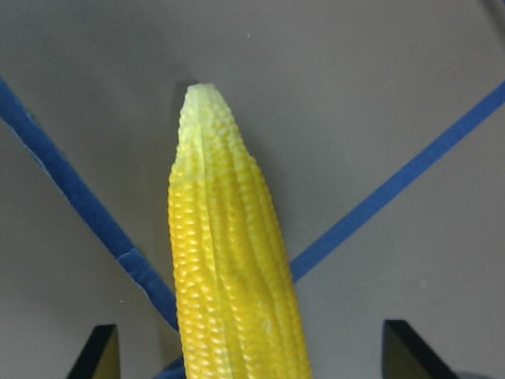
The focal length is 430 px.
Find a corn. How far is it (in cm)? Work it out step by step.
Position in the image: (239, 315)
Edge pixels: (173, 257), (281, 236)
Size in the image = sqrt((281 - 173)**2 + (257 - 236)**2) = 110 px
Actual size ~ 4.3 cm
Depth = focal length * actual size / size in the image = 430 * 4.3 / 110 = 16.8 cm
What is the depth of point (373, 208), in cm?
22.0
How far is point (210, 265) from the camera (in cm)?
15.8
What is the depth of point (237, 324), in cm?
15.8
